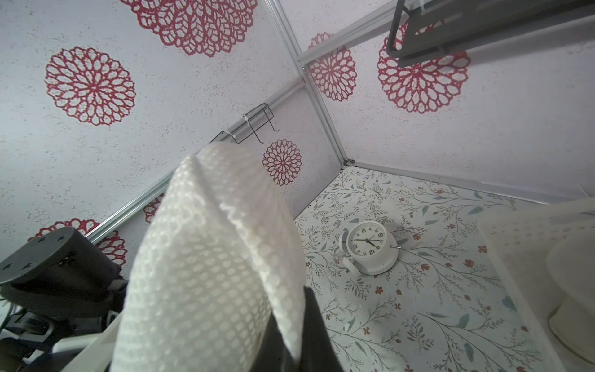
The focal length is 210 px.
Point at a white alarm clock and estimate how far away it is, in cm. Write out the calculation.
Position in the image: (368, 243)
Endpoints: (345, 265), (391, 234)
Apparent size = √((391 − 345)² + (265 − 234)²) = 55 px
Physical size ≈ 12.5 cm
Distance from the camera = focal length × physical size ÷ apparent size = 210 × 12.5 ÷ 55 = 47.7 cm
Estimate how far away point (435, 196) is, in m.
0.549
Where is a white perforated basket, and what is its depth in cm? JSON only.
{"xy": [521, 234], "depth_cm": 35.4}
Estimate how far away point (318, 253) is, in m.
0.615
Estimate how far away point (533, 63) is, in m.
0.352
